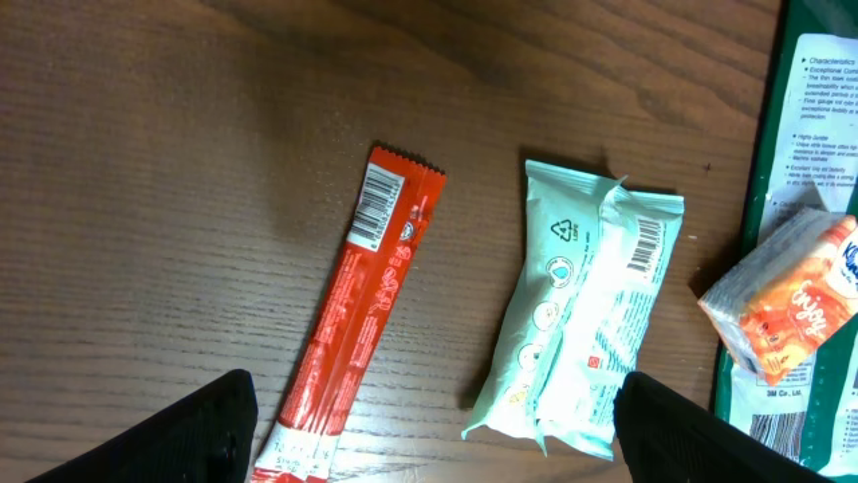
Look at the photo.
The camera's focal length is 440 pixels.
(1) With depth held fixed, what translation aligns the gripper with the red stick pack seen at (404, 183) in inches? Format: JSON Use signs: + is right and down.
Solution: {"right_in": -0.4, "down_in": -0.6}
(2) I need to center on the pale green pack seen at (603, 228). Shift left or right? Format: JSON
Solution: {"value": "right"}
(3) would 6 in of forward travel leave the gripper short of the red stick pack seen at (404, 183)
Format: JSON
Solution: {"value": false}
